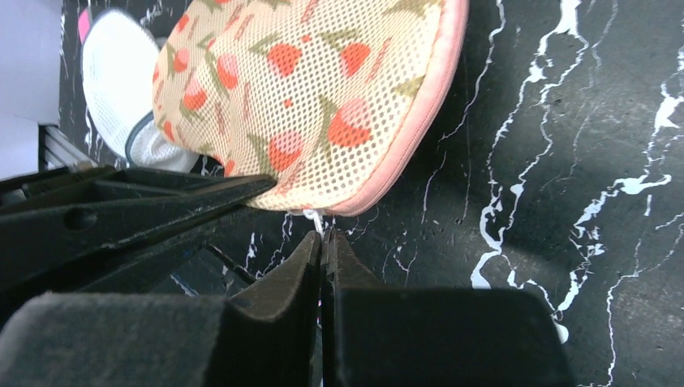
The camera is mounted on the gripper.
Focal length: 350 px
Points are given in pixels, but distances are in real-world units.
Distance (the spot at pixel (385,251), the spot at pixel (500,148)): 11.2 centimeters.
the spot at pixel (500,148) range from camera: 22.1 centimeters.
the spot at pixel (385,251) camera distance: 27.4 centimeters.
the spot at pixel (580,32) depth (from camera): 19.2 centimeters.
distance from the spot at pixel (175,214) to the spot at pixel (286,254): 19.7 centimeters.
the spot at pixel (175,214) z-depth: 14.3 centimeters.
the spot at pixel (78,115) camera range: 56.3 centimeters.
